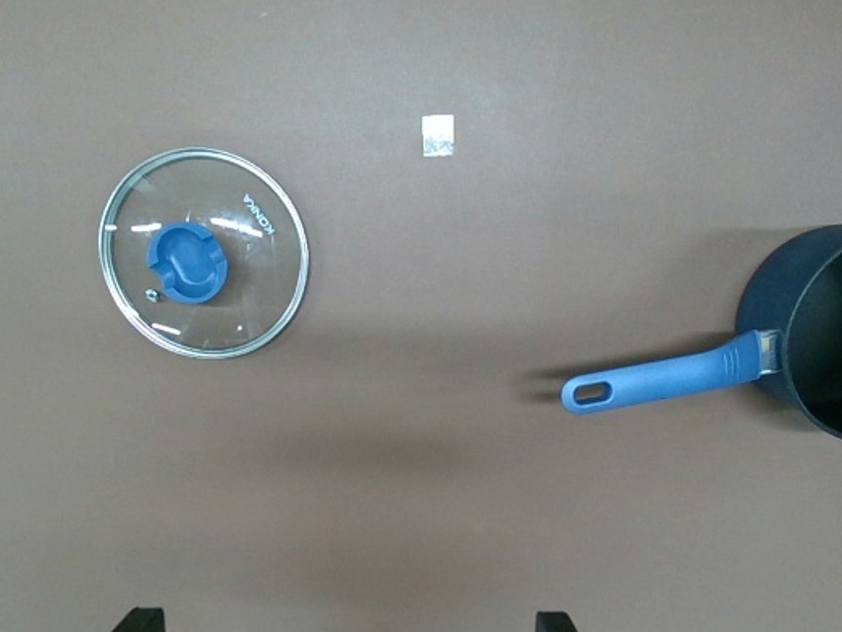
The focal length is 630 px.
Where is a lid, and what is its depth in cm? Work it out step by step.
Pixel: (202, 243)
Opposite edges: (203, 149), (203, 358)
Size in the image = 358 − 149 = 209 px
Real size ≈ 16.9 cm
Distance = focal length × real size ÷ size in the image = 630 × 16.9 ÷ 209 = 50.9 cm
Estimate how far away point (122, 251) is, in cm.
51.6
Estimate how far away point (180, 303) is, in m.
0.528
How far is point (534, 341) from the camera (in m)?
0.544
